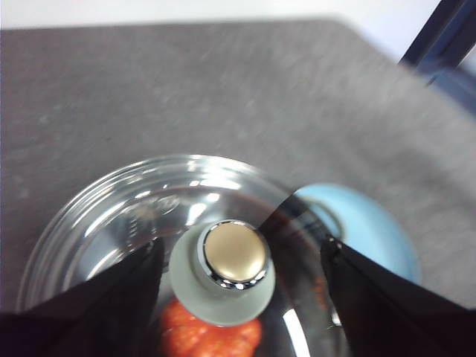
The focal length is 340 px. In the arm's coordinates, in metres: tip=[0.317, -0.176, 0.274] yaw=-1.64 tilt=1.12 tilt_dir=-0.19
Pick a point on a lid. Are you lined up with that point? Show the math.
Lid: pixel (134, 223)
Going straight down, the gripper lands at: (205, 326)
Offset right in the picture ≈ -0.061 m
Offset up in the picture ≈ 0.103 m
Picture right, in the arm's axes = (cos(yaw), sin(yaw)) = (cos(-1.64), sin(-1.64)) = (-0.069, -0.998)
Picture up, in the arm's axes = (-sin(yaw), cos(yaw)) = (0.998, -0.069)
Move = offset right * picture right + offset up * picture up = -0.061 * (-0.069, -0.998) + 0.103 * (0.998, -0.069) = (0.107, 0.054) m
Target = tip + move = (0.317, -0.176) + (0.107, 0.054) = (0.424, -0.122) m
Length of the move = sqrt(0.107^2 + 0.054^2) = 0.120 m
Lined up (within 0.02 m)? 0.120 >= 0.02, so no
